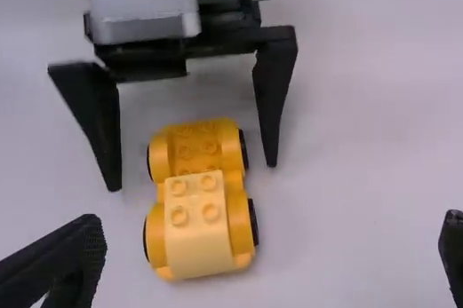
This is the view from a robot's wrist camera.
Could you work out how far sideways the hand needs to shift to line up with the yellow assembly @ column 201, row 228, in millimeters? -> Maybe 34 millimeters left.
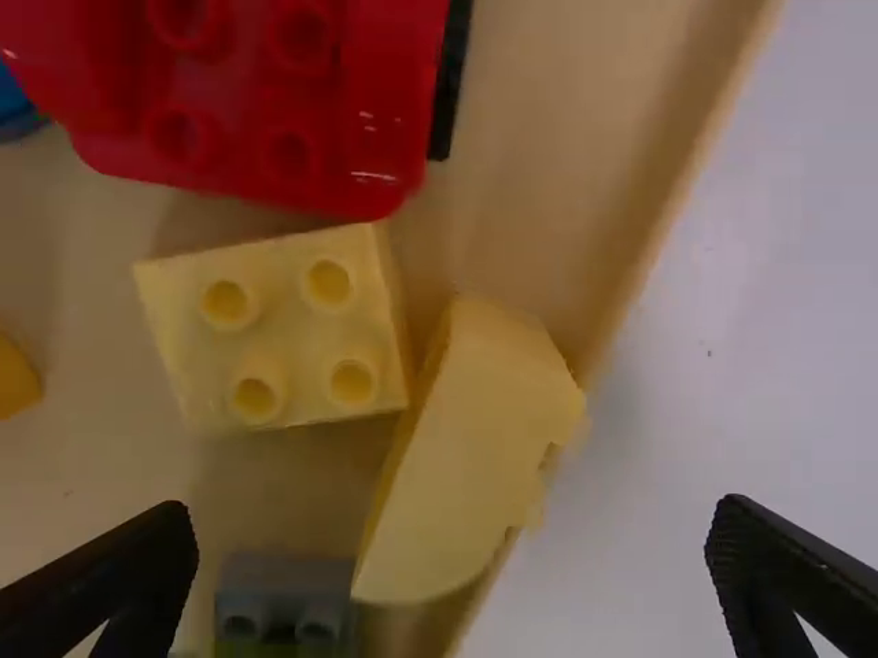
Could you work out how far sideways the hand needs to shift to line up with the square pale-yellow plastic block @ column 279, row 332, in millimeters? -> Maybe 29 millimeters left.
